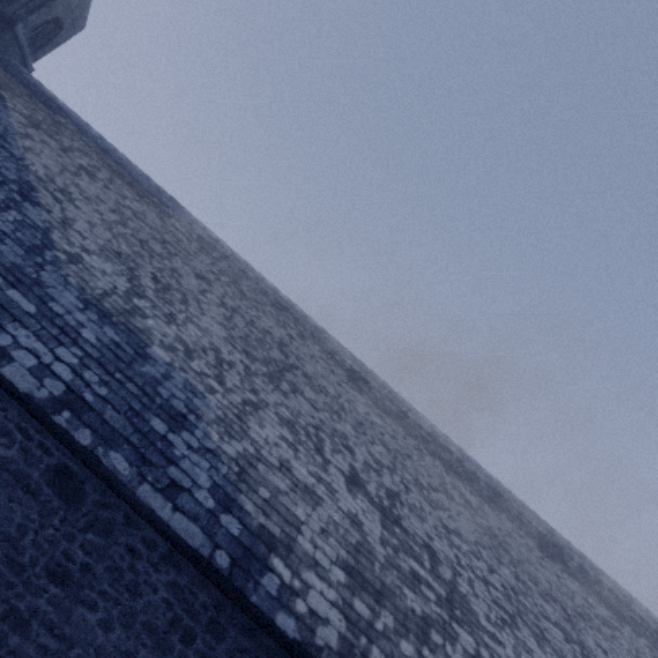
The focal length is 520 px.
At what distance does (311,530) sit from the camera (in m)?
8.63

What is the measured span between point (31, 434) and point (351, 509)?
18.8 ft

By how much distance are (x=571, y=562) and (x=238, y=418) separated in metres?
11.1

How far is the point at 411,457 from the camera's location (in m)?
13.5

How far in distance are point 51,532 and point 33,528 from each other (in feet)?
0.74

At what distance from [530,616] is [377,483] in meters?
4.17

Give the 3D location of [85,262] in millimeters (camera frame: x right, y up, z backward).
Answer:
(-4785, 1306, -9546)

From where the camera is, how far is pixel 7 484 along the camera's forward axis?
6.41m

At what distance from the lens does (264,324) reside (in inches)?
518

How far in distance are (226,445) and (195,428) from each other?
0.61m

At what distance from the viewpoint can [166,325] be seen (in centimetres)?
991

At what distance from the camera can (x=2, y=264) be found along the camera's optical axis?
26.1 ft

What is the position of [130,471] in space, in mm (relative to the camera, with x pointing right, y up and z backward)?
(-2727, -1929, -6899)

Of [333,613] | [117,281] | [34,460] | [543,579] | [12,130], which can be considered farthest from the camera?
[543,579]

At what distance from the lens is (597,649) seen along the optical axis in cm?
1280

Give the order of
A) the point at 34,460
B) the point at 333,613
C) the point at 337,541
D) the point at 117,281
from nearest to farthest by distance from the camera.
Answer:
the point at 34,460
the point at 333,613
the point at 337,541
the point at 117,281

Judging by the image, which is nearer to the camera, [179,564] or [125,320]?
[179,564]

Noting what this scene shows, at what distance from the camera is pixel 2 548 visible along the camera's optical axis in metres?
6.24

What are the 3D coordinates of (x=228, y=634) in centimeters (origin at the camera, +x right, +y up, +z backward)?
(-135, -391, -684)

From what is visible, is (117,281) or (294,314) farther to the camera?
(294,314)

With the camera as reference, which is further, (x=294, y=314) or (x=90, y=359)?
(x=294, y=314)

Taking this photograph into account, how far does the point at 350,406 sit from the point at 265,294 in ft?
13.1

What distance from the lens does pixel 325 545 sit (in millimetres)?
8634
